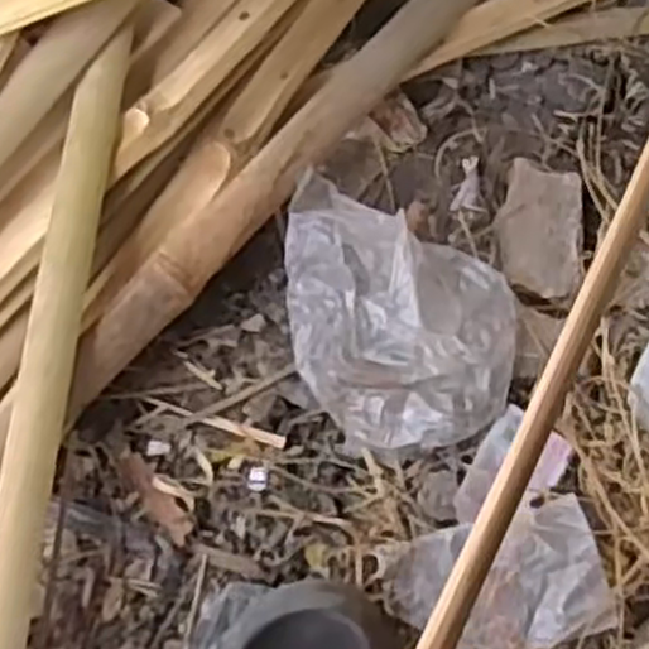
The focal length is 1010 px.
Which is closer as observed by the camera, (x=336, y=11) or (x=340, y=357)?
(x=340, y=357)

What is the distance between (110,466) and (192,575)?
10.1cm

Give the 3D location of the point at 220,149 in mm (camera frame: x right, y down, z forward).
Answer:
(-80, -136, 782)

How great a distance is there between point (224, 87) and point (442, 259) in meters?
0.212

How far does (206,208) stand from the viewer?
75.9 cm

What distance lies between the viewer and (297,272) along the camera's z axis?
759mm

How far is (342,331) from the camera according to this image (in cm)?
73.1

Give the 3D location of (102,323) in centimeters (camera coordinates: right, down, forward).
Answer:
(-15.3, -0.3, 73.5)

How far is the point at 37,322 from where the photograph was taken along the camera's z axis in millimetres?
719

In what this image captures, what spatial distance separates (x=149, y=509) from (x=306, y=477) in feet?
0.373

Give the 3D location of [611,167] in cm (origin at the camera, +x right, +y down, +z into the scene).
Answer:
(23.9, -13.0, 81.1)

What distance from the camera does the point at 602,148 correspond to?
2.632 feet

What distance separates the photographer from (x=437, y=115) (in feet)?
2.754

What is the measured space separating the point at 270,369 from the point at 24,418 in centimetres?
17.6

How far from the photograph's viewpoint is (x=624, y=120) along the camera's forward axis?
0.817 metres

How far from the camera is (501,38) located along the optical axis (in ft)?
2.736

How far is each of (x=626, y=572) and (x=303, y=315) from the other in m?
0.287

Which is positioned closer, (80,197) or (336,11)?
(80,197)

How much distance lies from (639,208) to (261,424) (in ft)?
1.663

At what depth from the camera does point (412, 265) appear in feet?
2.397
